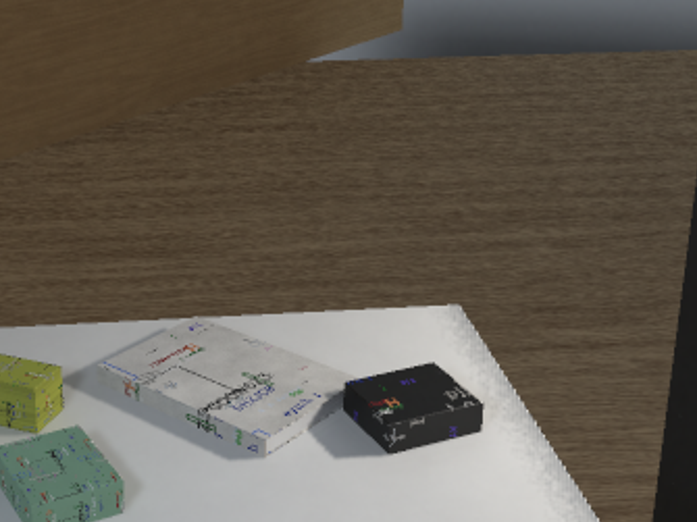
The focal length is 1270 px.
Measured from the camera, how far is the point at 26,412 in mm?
991

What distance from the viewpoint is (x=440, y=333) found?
118.8cm

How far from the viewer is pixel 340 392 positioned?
41.22 inches

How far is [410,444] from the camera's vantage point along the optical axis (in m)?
0.998

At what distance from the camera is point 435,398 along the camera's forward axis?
3.349 feet

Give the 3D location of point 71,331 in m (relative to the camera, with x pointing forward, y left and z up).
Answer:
(1.162, 0.256, -0.066)

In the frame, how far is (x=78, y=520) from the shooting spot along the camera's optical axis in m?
0.885

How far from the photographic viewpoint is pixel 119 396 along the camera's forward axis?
1057 mm

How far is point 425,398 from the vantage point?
3.346ft

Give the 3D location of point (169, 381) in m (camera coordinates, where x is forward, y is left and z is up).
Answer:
(1.050, 0.149, -0.101)

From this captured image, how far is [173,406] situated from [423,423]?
0.201 metres

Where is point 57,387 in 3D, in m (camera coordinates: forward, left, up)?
(1.015, 0.235, -0.103)

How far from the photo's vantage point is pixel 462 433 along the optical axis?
1021mm
